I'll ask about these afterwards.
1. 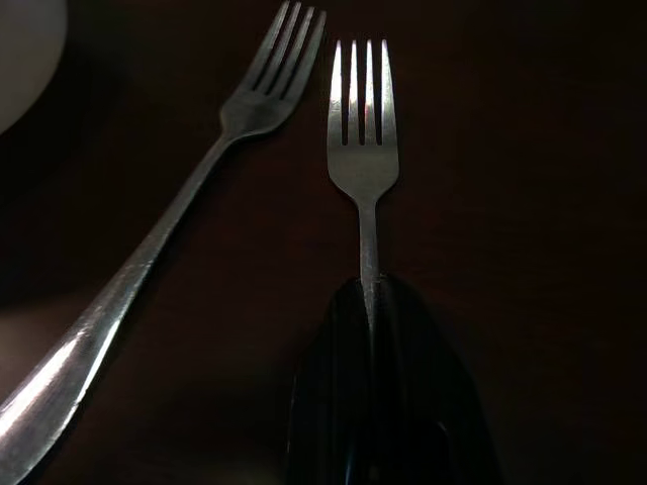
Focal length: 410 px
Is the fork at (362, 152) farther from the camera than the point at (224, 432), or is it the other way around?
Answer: fork at (362, 152)
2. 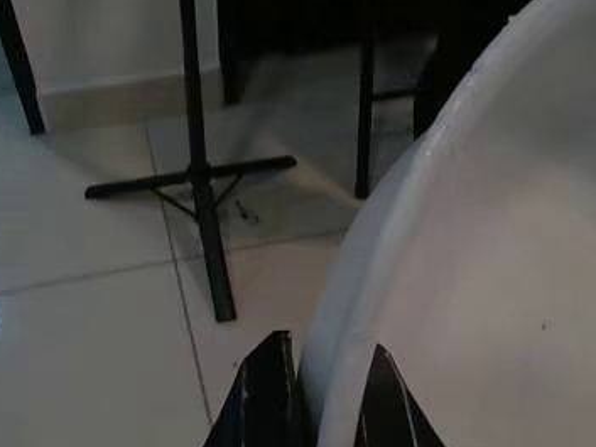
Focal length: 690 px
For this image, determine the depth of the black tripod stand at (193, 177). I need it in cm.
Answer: 106.4
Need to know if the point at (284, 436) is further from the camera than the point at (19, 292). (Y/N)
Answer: N
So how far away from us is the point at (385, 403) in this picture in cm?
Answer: 7.9
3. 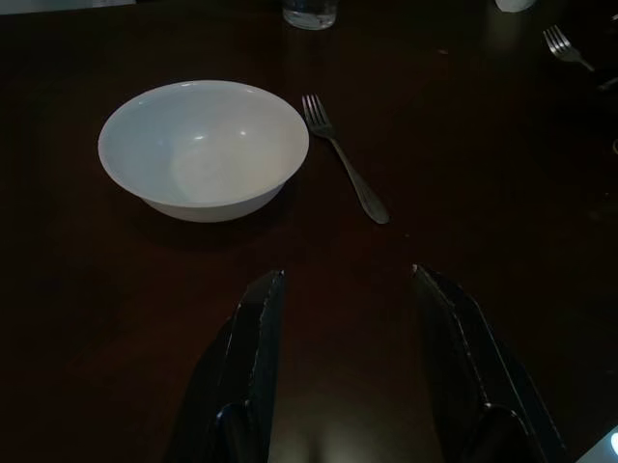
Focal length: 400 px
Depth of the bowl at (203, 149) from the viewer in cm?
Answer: 33.0
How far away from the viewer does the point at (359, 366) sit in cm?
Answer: 23.9
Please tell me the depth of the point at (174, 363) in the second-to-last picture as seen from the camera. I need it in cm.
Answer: 95.2
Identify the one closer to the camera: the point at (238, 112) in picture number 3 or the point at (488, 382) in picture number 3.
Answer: point at (488, 382) in picture number 3
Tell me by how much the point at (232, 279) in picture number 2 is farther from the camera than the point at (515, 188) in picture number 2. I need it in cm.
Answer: 93.2
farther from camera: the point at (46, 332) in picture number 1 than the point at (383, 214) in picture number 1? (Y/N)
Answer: N
